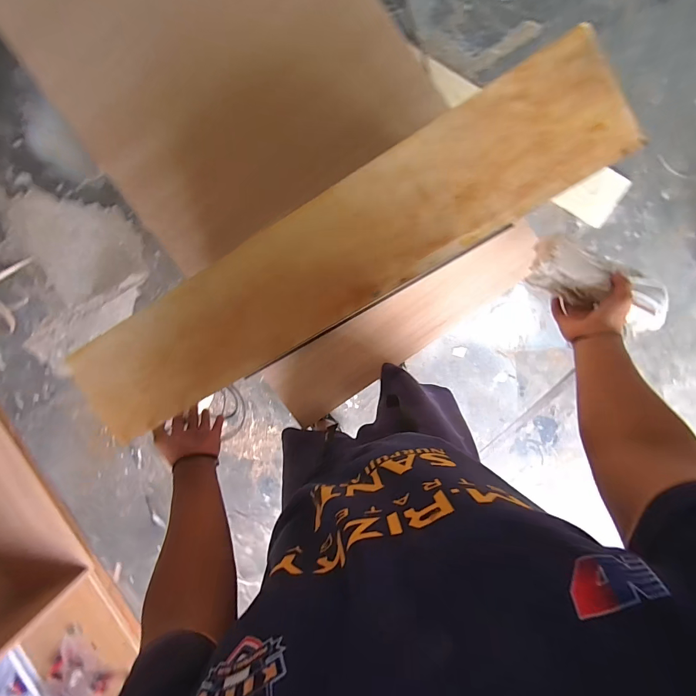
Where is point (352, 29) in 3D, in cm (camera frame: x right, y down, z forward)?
(1.0, -68.4, 76.5)

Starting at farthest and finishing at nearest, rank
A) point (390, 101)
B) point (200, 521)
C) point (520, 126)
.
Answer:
point (390, 101) → point (200, 521) → point (520, 126)

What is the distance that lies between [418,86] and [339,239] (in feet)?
2.004

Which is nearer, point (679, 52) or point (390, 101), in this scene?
point (390, 101)

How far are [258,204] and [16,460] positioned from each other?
1614 millimetres

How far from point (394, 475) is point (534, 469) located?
3.974 feet

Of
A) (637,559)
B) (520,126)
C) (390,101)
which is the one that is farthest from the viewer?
(390,101)

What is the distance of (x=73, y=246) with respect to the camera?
1.373 meters

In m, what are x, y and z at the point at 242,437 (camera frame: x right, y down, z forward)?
(-0.421, 0.359, 1.414)

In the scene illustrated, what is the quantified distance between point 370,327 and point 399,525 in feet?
1.972

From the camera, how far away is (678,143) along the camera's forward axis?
112.2 cm

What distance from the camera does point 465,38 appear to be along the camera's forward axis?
113.2cm

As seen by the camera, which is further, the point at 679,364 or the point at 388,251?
the point at 679,364

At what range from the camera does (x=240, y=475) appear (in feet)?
4.674

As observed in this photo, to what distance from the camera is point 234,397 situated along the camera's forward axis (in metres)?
1.386

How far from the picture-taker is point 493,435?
131.4cm

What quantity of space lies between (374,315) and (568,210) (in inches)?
33.95

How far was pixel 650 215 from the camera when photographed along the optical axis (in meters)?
1.171

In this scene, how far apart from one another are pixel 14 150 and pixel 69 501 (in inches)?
57.57

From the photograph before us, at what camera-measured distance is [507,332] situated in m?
1.266

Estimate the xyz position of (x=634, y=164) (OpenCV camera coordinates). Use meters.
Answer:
(0.924, -0.591, 1.148)

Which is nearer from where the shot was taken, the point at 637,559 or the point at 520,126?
the point at 637,559

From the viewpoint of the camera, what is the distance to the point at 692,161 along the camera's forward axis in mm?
1100
